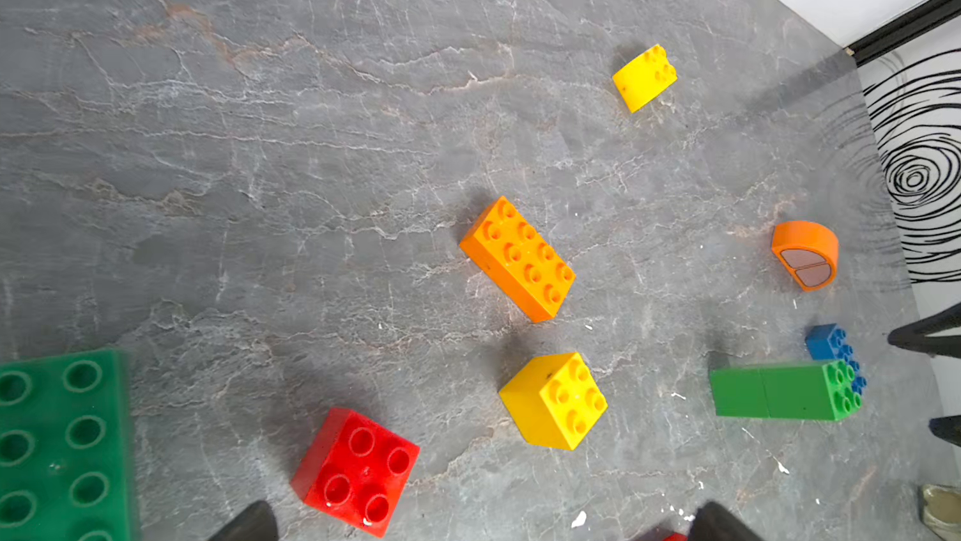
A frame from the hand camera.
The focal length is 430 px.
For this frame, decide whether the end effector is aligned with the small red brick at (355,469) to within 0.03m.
No
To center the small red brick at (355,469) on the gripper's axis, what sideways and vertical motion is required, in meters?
The gripper should go 0.046m to the left and 0.038m down.
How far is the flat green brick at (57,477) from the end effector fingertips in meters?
I estimate 0.132m.
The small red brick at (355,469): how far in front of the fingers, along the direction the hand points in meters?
Close to 0.044m.
